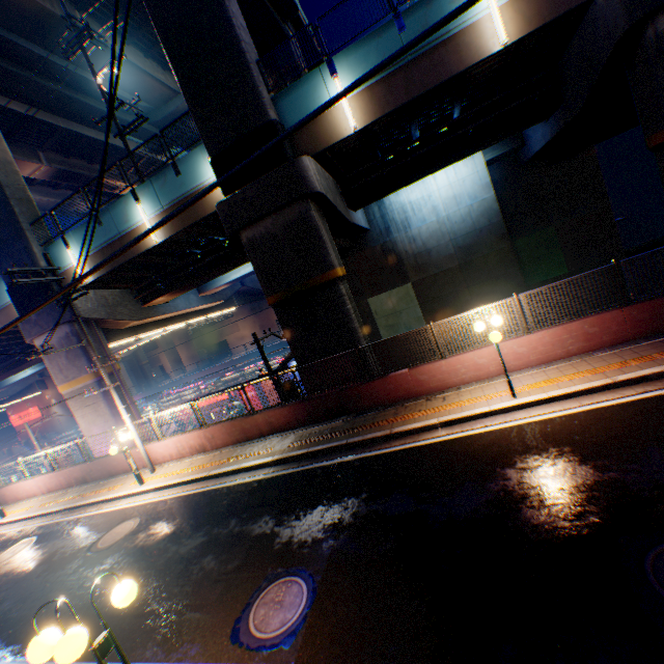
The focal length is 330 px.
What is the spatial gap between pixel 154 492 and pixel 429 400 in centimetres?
1087

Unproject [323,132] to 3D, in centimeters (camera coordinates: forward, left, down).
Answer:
(1225, 33, -737)

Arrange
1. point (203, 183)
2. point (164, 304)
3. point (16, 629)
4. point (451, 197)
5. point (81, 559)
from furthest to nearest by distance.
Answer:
point (164, 304)
point (451, 197)
point (203, 183)
point (81, 559)
point (16, 629)

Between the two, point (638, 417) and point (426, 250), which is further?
point (426, 250)

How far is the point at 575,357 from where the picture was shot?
9.50 meters

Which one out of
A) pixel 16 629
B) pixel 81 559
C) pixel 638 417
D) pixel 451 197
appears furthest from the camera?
pixel 451 197

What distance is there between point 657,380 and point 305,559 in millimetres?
8555

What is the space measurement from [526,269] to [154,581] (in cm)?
2347

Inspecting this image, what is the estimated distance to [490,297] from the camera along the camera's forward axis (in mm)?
20094

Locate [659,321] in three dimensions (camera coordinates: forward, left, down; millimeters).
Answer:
(8852, -8727, -290)

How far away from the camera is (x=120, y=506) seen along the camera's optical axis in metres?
12.7

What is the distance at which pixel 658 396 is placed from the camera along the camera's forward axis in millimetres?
6957

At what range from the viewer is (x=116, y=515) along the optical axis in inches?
474

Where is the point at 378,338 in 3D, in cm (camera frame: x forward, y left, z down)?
(2256, -314, 46)

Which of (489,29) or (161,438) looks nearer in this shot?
(489,29)

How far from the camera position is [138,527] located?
1044 cm

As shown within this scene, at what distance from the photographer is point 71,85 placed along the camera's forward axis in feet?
74.0

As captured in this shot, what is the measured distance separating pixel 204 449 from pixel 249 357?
25935 mm

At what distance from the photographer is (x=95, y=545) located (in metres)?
10.4

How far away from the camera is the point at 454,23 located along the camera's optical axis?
10.4 meters

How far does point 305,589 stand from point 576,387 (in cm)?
748

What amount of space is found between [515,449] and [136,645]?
8168mm

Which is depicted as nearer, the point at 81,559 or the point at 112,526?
the point at 81,559
